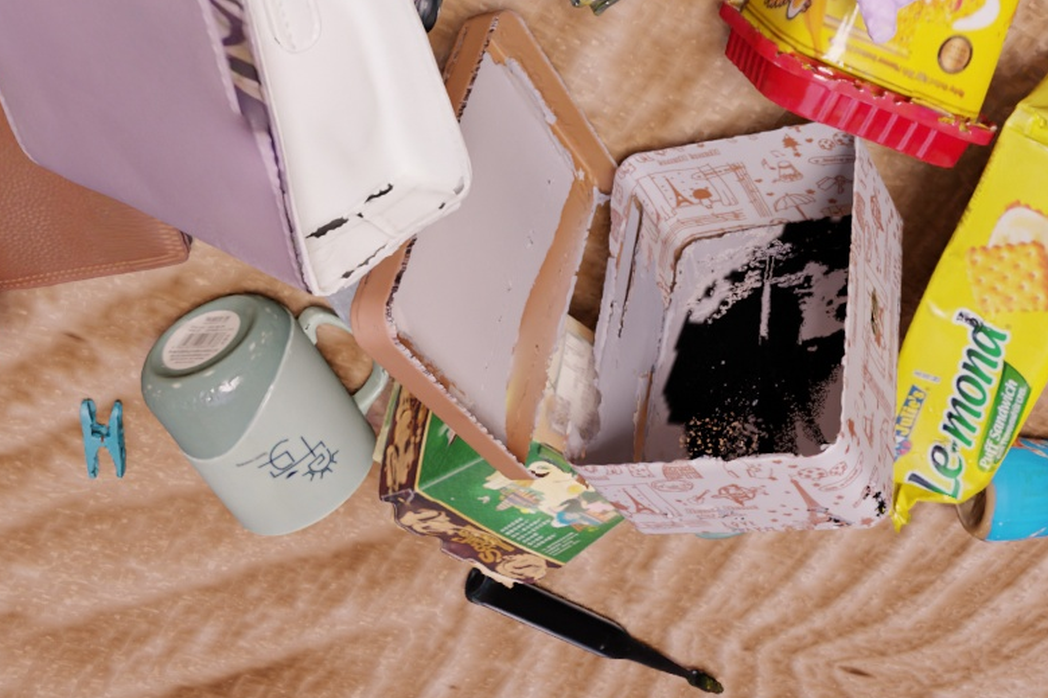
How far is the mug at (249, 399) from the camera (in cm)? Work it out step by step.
Opposite edges: (188, 311), (344, 502)
Physical size ≈ 12.9 cm
Size in pixels = √((344 - 188)² + (502 - 311)²) = 247 px
Focal length ≈ 1230 px
Distance from the camera = focal length × physical size / size in pixels = 1230 × 12.9 / 247 = 64.2 cm
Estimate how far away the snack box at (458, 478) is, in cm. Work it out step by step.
Opposite edges: (567, 318), (567, 563)
Physical size ≈ 12.6 cm
Size in pixels = 563 - 318 = 245 px
Distance from the camera = focal length × physical size / size in pixels = 1230 × 12.6 / 245 = 63.3 cm
